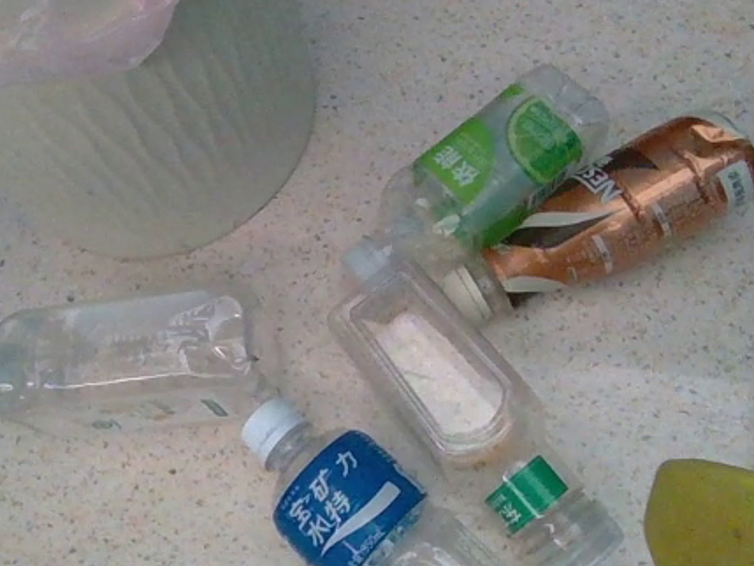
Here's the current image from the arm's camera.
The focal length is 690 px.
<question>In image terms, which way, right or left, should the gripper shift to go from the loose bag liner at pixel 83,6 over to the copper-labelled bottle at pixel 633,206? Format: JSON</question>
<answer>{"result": "right"}</answer>
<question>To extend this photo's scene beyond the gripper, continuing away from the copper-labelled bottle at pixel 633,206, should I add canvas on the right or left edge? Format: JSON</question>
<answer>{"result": "left"}</answer>
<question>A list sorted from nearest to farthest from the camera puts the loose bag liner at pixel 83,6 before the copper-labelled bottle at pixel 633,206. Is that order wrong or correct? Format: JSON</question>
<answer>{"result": "correct"}</answer>
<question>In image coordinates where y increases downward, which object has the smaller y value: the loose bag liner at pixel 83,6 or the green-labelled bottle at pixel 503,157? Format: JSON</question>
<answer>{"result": "the loose bag liner"}</answer>
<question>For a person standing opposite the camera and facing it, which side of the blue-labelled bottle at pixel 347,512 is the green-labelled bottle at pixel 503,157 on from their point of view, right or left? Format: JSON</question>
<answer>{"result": "left"}</answer>
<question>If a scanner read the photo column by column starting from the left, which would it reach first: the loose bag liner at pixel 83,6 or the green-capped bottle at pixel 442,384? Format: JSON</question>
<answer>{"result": "the loose bag liner"}</answer>
